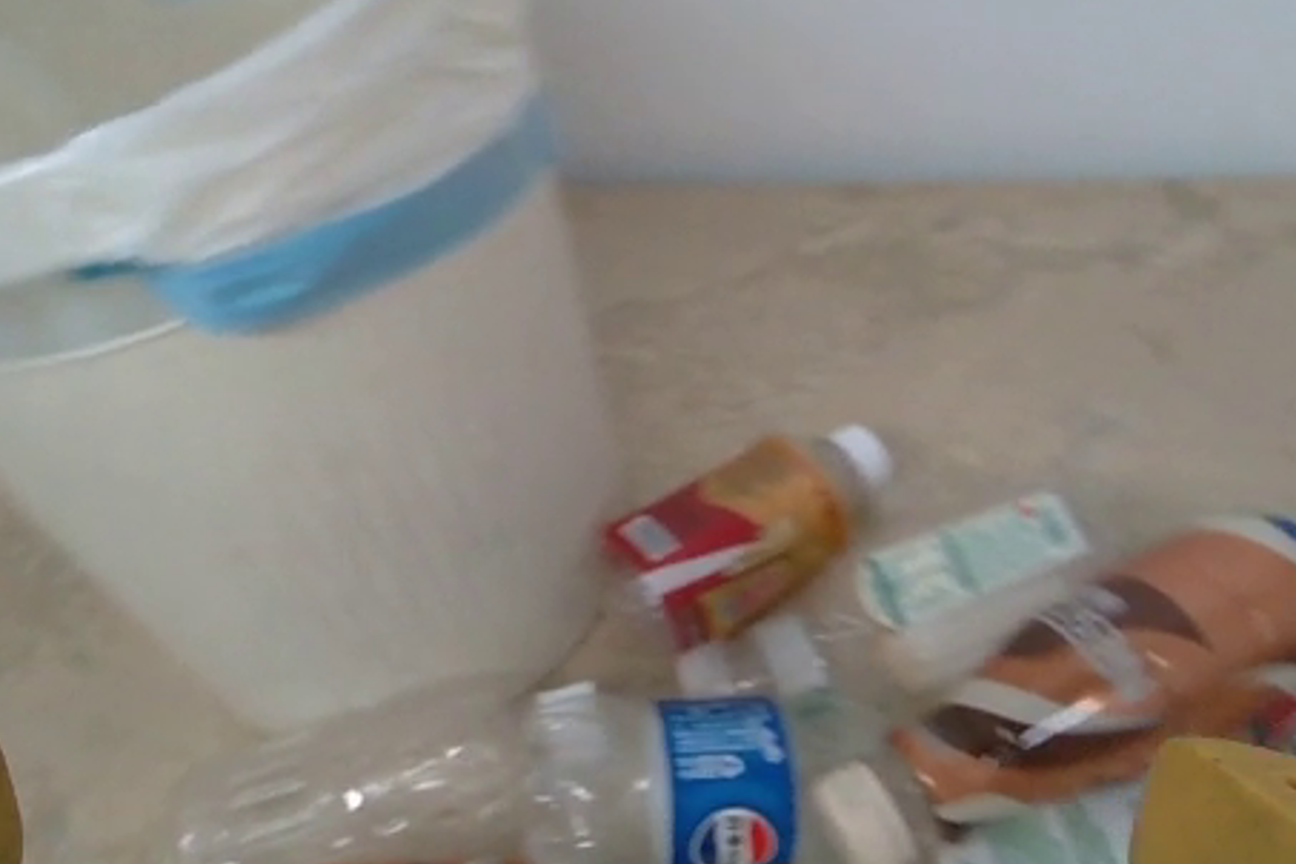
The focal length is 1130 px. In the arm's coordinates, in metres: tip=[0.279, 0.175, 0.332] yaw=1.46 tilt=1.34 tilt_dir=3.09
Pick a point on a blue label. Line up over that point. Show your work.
Blue label: at (730, 788)
Going straight down, the gripper lands: below the image
Offset right in the image ≈ -0.011 m
Offset up in the image ≈ 0.144 m
Image right, in the arm's axes = (cos(yaw), sin(yaw)) = (cos(1.46), sin(1.46)) = (0.111, 0.994)
Image up, in the arm's axes = (-sin(yaw), cos(yaw)) = (-0.994, 0.111)
Move = offset right · image right + offset up · image up = -0.011 · (0.111, 0.994) + 0.144 · (-0.994, 0.111) = (-0.144, 0.005) m
New position = tip + move = (0.279, 0.175) + (-0.144, 0.005) = (0.135, 0.180) m
Length of the move = √((-0.144)² + 0.005²) = 0.144 m
Lined up before the move (within 0.02 m)? 0.144 ≥ 0.02, so no
